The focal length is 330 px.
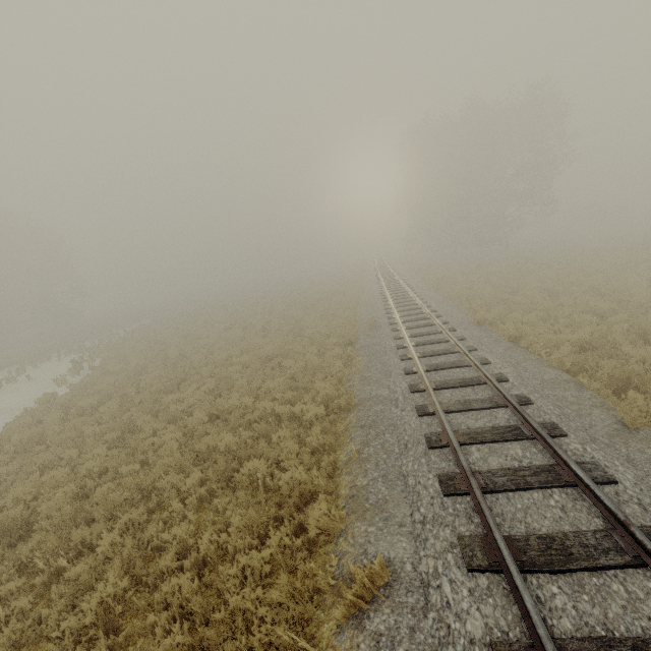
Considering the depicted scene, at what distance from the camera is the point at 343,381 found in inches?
450

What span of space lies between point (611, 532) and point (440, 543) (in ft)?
6.82

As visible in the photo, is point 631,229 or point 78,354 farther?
point 631,229

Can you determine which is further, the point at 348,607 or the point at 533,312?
the point at 533,312

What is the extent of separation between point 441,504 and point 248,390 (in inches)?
315

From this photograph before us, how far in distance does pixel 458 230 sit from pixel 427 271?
45.3ft

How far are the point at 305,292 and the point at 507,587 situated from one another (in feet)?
114

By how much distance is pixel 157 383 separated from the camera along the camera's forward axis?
14273 millimetres

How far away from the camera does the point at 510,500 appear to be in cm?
488

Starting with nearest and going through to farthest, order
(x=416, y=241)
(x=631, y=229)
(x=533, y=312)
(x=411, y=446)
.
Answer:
1. (x=411, y=446)
2. (x=533, y=312)
3. (x=631, y=229)
4. (x=416, y=241)

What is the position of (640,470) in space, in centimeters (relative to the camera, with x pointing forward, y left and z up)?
(516, -499, -230)

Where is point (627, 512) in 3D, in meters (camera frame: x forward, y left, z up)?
(4.37, -4.05, -2.51)

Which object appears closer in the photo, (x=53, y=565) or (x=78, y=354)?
(x=53, y=565)

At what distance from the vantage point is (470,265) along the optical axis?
3216 cm

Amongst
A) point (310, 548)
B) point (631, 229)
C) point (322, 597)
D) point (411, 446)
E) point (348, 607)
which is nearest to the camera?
point (348, 607)

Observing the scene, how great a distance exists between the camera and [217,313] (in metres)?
32.8

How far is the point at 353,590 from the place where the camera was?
159 inches

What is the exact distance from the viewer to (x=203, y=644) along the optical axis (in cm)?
393

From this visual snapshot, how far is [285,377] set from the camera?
12867 millimetres

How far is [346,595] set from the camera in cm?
402

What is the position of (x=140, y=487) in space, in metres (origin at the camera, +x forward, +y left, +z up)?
(7.63, 4.33, -3.80)
